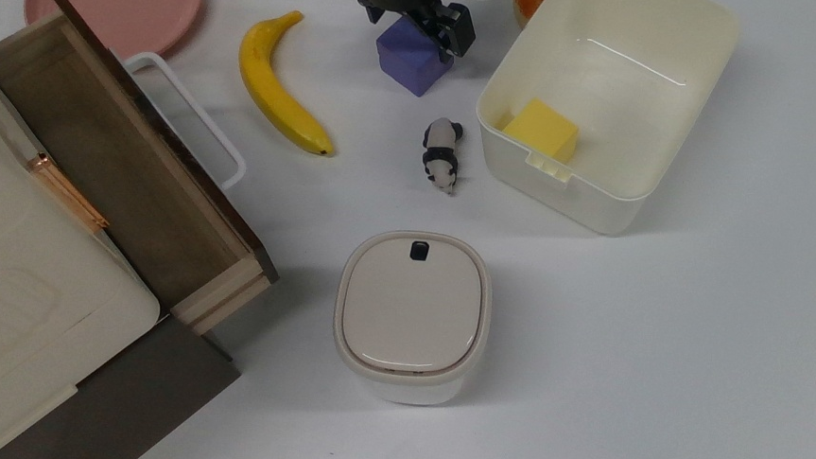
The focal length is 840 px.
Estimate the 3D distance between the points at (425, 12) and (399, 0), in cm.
4.5
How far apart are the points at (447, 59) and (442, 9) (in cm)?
9.3
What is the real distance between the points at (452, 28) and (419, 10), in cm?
3.9
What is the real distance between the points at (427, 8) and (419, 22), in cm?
2.7
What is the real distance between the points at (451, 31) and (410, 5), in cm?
5.1
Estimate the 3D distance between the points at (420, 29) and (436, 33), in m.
0.017
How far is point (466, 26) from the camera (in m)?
0.834
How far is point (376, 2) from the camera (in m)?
0.793
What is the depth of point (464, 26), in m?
0.834
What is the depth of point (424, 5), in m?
0.802
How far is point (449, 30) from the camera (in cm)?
82.1
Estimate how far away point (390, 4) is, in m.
0.785
